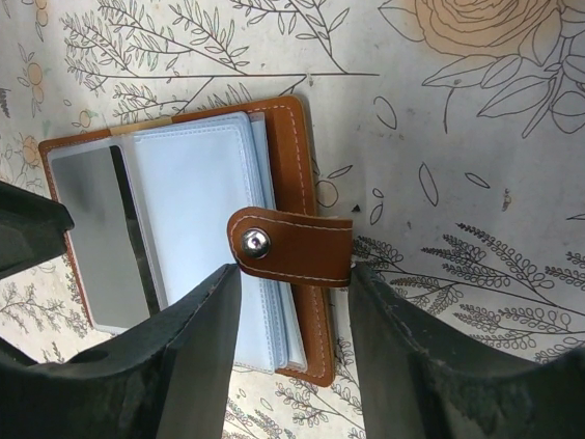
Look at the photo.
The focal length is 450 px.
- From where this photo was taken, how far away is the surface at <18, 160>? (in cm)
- about 25.7 cm
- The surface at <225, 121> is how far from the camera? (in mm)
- about 152 mm
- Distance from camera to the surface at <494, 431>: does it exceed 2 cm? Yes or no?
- yes
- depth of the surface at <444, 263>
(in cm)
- about 13.5 cm
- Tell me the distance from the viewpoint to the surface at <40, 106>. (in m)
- about 0.231 m
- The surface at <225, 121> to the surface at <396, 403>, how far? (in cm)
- about 10.7 cm
